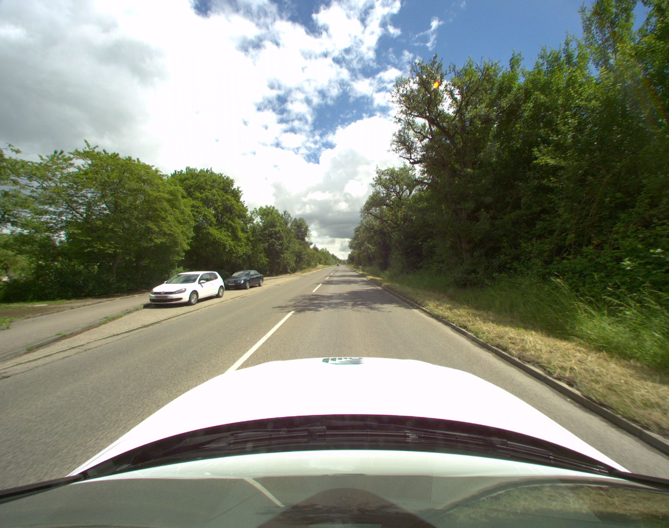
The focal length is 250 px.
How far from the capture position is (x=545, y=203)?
8.86 metres

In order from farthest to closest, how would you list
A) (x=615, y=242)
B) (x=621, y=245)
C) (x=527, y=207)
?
1. (x=527, y=207)
2. (x=615, y=242)
3. (x=621, y=245)

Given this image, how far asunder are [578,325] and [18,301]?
1097 inches

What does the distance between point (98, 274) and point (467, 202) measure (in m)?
26.0

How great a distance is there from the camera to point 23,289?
16.4 meters

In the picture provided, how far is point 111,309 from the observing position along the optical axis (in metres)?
9.76

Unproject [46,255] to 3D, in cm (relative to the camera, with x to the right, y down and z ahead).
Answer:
(-1974, -46, 1688)

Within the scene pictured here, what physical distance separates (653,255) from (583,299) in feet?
4.91

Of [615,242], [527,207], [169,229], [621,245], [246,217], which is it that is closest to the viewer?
[621,245]

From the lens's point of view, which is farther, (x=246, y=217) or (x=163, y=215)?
(x=246, y=217)

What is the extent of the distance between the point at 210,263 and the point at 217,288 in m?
27.5

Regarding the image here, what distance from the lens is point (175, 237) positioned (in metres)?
21.3

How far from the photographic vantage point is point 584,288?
6007mm

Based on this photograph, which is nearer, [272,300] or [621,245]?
[621,245]

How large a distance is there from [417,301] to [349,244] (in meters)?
55.5

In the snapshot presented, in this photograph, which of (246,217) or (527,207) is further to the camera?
(246,217)

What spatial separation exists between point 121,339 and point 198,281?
619cm

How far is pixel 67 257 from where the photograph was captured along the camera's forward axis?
1904 cm

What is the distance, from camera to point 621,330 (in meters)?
4.41

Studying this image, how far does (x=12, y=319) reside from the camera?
7.39 metres

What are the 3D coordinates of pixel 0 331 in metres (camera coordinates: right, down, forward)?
(-8.72, 1.75, 6.44)

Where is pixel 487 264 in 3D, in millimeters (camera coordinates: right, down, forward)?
(6064, 82, 10211)

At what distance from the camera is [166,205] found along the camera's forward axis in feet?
63.1
